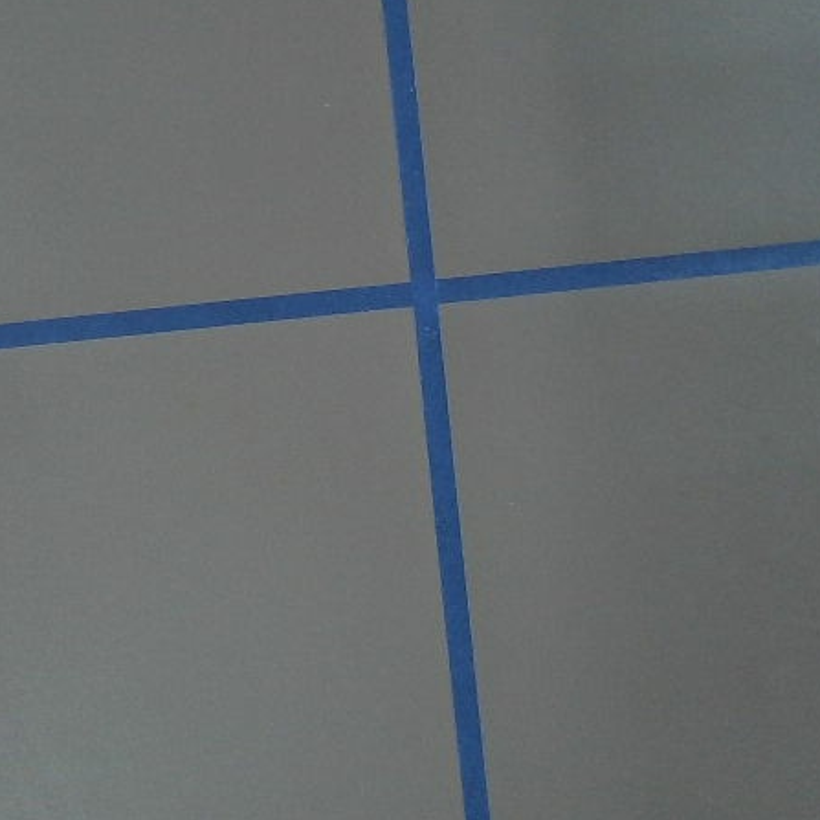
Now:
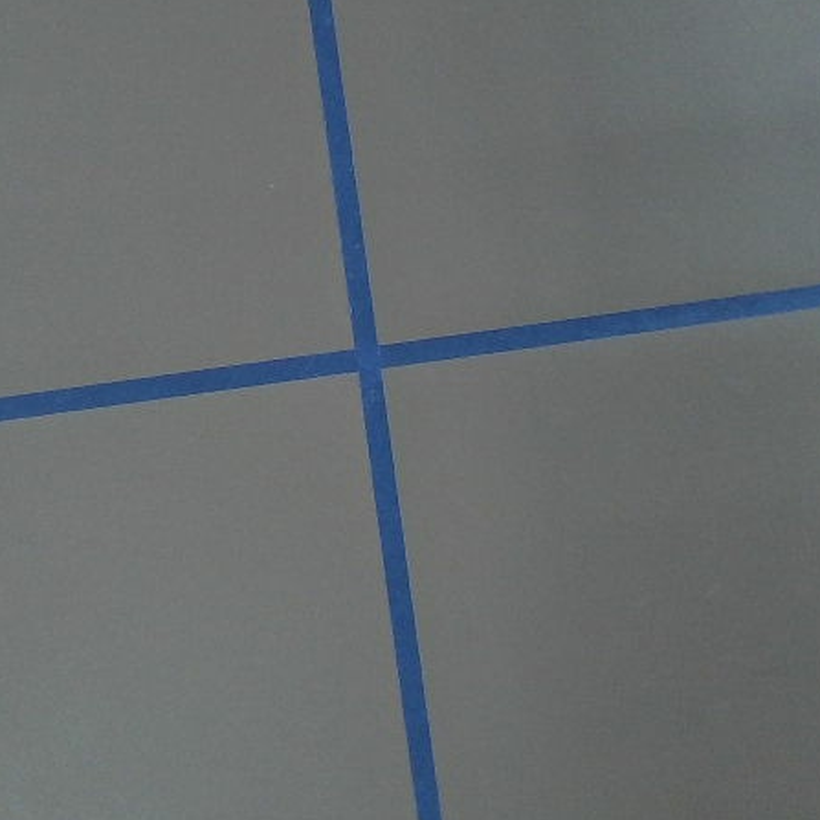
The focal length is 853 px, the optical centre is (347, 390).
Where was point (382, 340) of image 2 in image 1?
[439, 273]
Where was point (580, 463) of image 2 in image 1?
[645, 411]
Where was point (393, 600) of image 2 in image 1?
[441, 549]
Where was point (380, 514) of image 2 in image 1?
[431, 458]
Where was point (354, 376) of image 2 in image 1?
[409, 311]
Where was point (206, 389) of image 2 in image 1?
[250, 320]
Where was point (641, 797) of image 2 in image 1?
[694, 763]
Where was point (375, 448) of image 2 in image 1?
[428, 388]
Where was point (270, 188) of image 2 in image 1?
[326, 106]
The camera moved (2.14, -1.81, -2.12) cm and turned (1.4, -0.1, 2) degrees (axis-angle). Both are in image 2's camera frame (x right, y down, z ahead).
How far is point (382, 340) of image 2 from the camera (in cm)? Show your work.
Match in image 1: (439, 273)
Lens distortion: small
Without the rotation = (439, 273) rotated by (-1.4, 0.1, -2) degrees = (436, 291)
Disparity in x = 436 − 382 = 54 px
Pixels from centre = 436 − 347 = 89 px
Depth = (focal length × move right − pixels from centre × move ahead) / disparity = (853 × 2.14 − 89 × (-2.12)) / 54 = (1825.42 − (-188.68)) / 54 = 2014.1 / 54 = 37.3 cm
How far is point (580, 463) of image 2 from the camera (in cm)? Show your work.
Match in image 1: (645, 411)
Lens distortion: small
Without the rotation = (645, 411) rotated by (-1.4, 0.1, -2) degrees = (648, 421)
Disparity in x = 648 − 580 = 68 px
Pixels from centre = 648 − 347 = 301 px
Depth = (focal length × move right − pixels from centre × move ahead) / disparity = (853 × 2.14 − 301 × (-2.12)) / 68 = (1825.42 − (-638.12)) / 68 = 2463.54 / 68 = 36.2 cm
